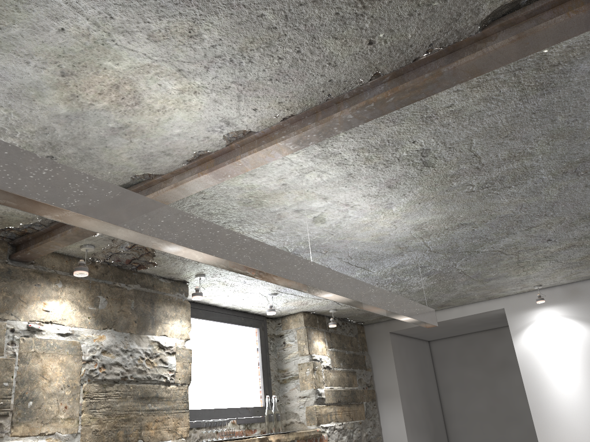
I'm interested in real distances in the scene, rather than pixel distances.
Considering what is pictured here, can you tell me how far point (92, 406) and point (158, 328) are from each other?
0.67 metres

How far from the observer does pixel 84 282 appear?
9.71 feet

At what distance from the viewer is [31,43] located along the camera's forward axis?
139cm

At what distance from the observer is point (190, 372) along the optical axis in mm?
3448

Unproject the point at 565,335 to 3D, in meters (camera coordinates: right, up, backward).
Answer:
(2.61, -1.10, -4.92)

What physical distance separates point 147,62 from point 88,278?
73.1 inches

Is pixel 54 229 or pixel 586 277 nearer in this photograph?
pixel 54 229

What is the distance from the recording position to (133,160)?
6.65 feet

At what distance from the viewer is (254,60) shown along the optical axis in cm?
155

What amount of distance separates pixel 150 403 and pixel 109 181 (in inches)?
62.9

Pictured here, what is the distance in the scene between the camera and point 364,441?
17.1 ft

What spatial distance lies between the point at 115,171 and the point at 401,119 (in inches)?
45.8

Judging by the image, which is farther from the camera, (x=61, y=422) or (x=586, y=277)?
(x=586, y=277)

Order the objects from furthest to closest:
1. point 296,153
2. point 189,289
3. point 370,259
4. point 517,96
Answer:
point 189,289 → point 370,259 → point 296,153 → point 517,96

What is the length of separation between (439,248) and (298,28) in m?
2.43

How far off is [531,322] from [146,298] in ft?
12.5

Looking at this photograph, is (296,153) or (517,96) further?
(296,153)

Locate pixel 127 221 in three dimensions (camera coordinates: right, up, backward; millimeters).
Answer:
(-436, -1, -1325)

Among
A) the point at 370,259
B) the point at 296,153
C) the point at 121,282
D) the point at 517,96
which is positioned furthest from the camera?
the point at 370,259

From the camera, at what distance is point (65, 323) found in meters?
2.79

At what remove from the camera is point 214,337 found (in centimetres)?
435

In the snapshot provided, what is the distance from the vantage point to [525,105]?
76.1 inches

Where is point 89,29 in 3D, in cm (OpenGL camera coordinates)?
(-55, 51, -137)
